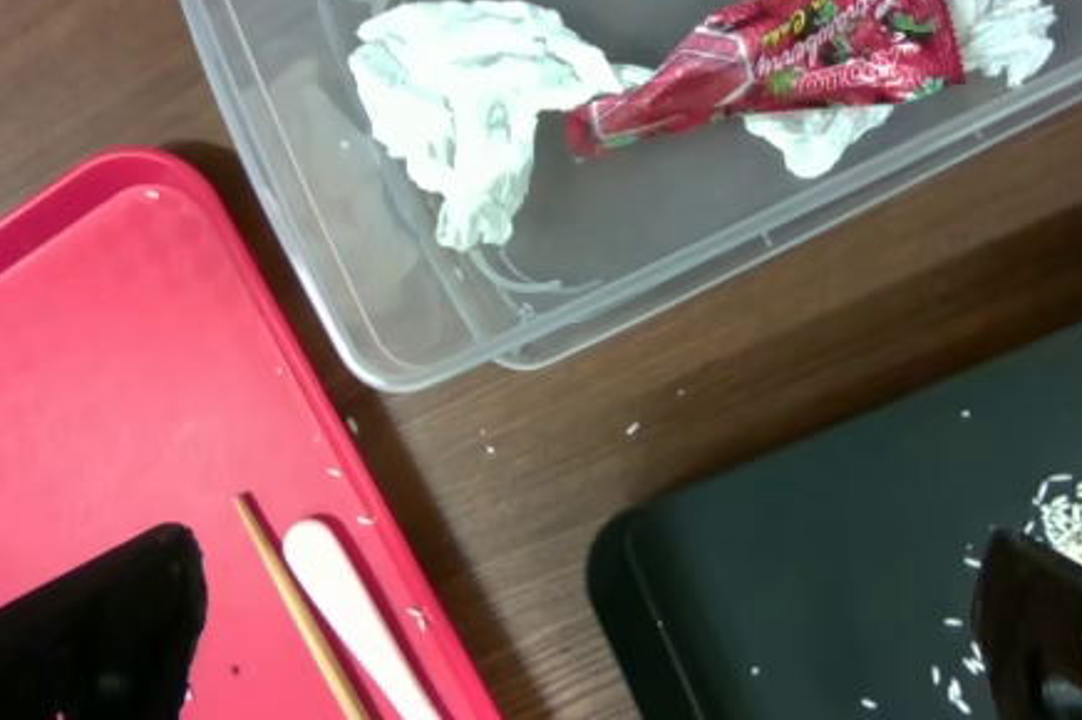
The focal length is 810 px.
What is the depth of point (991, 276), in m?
0.292
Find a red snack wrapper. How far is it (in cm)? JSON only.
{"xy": [840, 40], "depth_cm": 27.0}
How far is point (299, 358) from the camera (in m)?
0.324
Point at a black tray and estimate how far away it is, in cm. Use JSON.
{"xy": [780, 579], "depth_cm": 29.9}
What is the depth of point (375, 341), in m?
0.226
